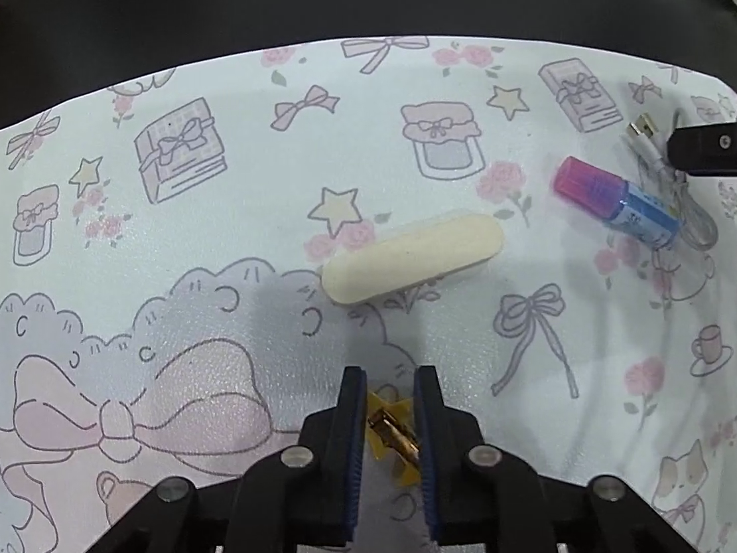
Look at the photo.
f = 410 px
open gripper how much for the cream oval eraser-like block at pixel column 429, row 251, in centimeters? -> Around 1.8 centimeters across.
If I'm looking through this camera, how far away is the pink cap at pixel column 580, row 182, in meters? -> 0.147 meters.
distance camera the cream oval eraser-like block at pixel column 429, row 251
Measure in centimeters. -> I'd estimate 13.6 centimeters.
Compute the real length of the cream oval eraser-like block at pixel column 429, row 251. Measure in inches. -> 2.6 inches.
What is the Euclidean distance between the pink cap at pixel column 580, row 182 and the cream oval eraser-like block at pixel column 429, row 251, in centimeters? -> Somewhere around 7.0 centimeters.
